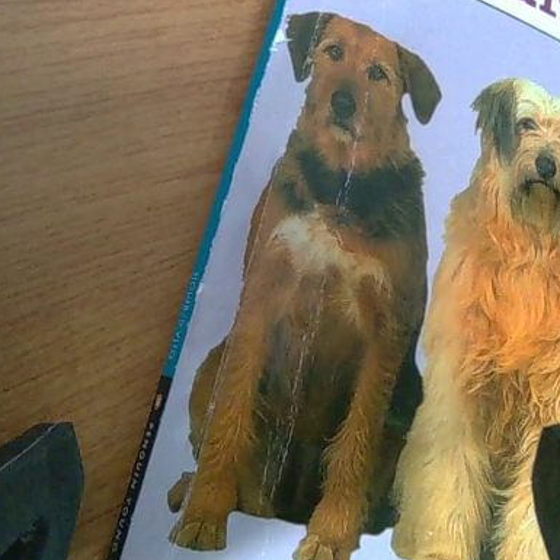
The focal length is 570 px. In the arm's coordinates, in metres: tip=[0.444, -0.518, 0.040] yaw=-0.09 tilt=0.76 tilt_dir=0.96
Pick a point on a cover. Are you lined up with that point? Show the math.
Cover: at (469, 237)
Where the gripper would land if lowered straight down: (264, 446)
Offset right in the image ≈ 0.051 m
Offset up in the image ≈ 0.047 m
Image right, in the arm's axes = (cos(yaw), sin(yaw)) = (cos(-0.09), sin(-0.09)) = (0.996, -0.090)
Image up, in the arm's axes = (-sin(yaw), cos(yaw)) = (0.090, 0.996)
Move = offset right · image right + offset up · image up = 0.051 · (0.996, -0.090) + 0.047 · (0.090, 0.996) = (0.055, 0.042) m
New position = tip + move = (0.444, -0.518) + (0.055, 0.042) = (0.499, -0.476) m
Length of the move = √(0.055² + 0.042²) = 0.069 m
Lined up (within 0.02 m)? 0.069 ≥ 0.02, so no
